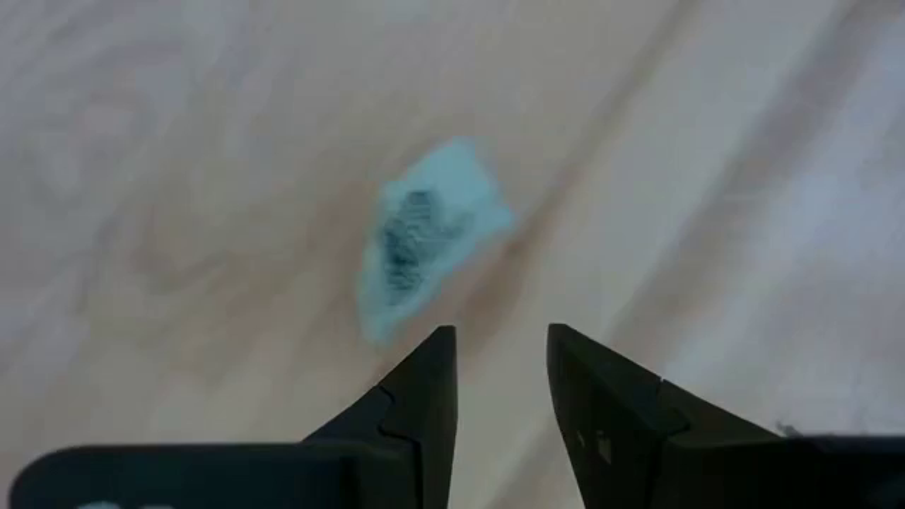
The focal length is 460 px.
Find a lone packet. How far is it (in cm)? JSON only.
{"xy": [426, 246], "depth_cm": 13.7}
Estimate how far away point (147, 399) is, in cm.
12.8
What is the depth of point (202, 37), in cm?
11.6
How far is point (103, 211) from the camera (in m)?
0.119
